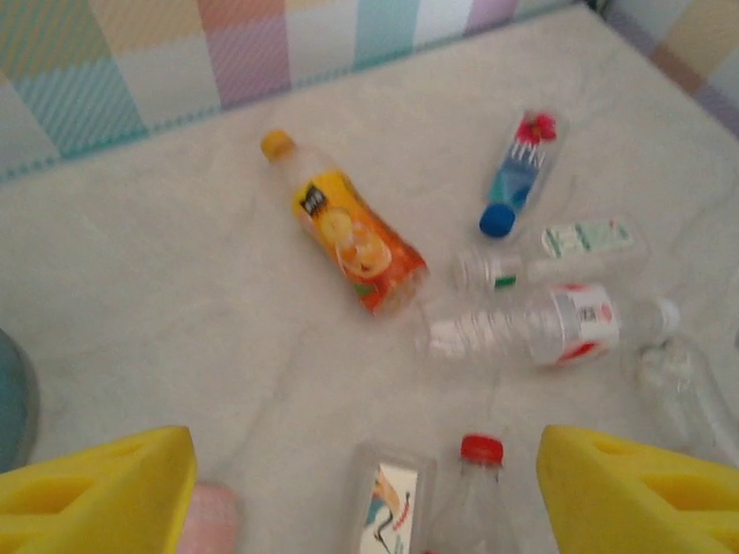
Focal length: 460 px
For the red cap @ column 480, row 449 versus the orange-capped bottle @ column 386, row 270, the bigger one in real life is the orange-capped bottle.
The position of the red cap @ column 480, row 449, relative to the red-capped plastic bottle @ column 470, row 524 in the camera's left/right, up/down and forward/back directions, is 0.01 m to the right, 0.04 m up and 0.02 m forward.
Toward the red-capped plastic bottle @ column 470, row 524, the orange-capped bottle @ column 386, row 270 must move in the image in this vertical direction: down.
